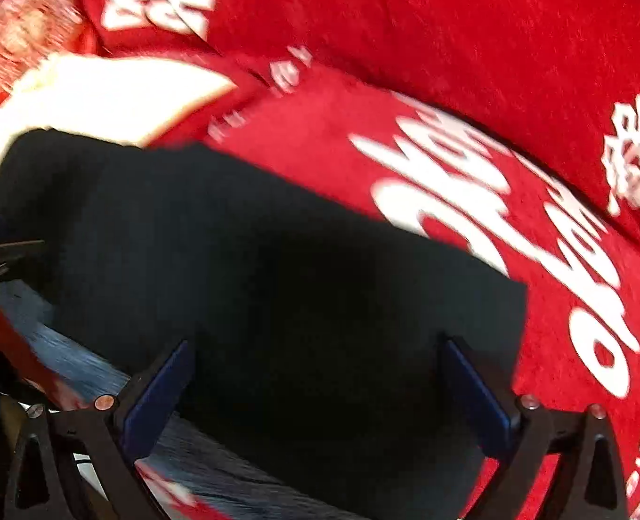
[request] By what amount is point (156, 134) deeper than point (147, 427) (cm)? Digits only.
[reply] 19.2
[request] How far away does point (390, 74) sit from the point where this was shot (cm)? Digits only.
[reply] 32.8
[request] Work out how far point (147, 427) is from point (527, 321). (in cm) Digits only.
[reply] 21.9
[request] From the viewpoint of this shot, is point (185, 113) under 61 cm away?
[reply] yes
